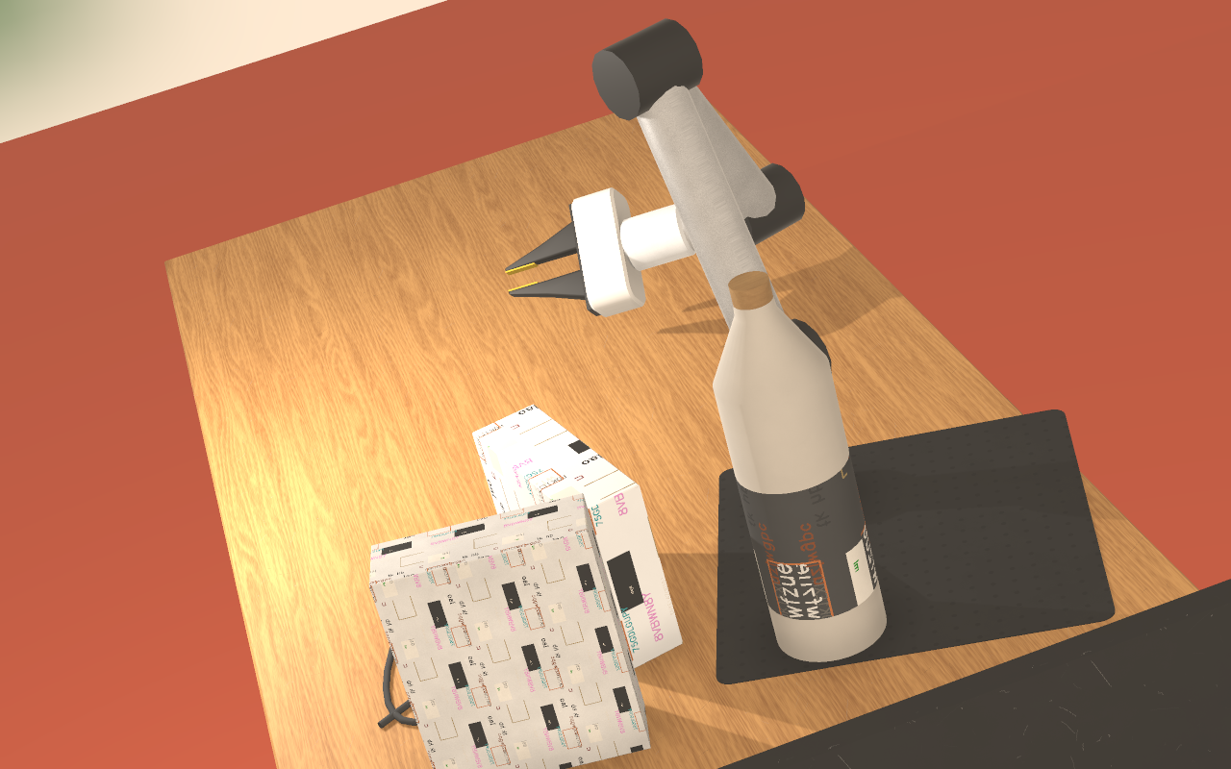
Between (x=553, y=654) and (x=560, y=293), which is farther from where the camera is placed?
(x=560, y=293)

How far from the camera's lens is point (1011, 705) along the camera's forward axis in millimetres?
1260

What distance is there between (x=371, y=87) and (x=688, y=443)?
377.1cm

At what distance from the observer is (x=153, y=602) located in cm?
371.8

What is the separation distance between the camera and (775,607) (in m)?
1.75

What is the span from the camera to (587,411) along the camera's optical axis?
2203 mm

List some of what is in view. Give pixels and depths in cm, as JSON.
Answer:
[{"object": "bottle", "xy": [796, 481], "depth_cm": 167.4}]

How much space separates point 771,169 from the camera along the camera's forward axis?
7.033 ft

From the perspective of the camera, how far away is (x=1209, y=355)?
359.5 centimetres

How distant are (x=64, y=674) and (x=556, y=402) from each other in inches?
64.39

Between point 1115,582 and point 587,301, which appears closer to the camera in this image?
point 1115,582

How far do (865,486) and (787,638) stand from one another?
24.2 centimetres

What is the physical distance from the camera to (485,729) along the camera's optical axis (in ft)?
5.54

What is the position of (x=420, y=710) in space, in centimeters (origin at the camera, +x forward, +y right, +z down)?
(167.8, -14.4, 24.1)

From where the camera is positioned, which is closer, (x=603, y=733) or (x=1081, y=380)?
(x=603, y=733)

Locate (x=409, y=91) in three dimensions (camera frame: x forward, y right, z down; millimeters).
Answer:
(5627, -511, -725)

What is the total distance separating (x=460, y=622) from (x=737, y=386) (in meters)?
0.26

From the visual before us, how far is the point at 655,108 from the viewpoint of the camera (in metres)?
1.83
